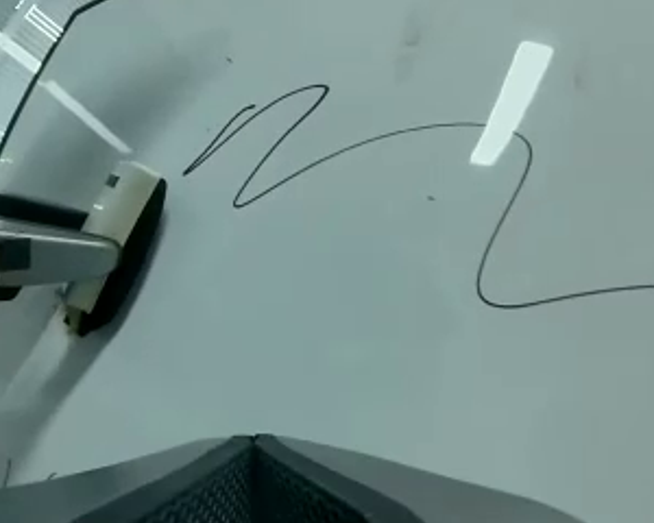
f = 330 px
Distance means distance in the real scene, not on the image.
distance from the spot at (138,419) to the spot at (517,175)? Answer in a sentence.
Between the spot at (138,419) and the spot at (517,175), the distance is 294mm.
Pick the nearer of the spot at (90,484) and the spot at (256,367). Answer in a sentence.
Out of the spot at (90,484) and the spot at (256,367), closest to the camera is the spot at (90,484).
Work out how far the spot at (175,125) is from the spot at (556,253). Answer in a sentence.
From the spot at (175,125) to the spot at (556,253) it is 297mm.
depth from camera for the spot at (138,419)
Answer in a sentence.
The distance between the lens and the spot at (138,419) is 192mm.
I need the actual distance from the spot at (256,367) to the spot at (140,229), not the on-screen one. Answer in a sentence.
Taking depth into account, the spot at (256,367) and the spot at (140,229) are 122mm apart.
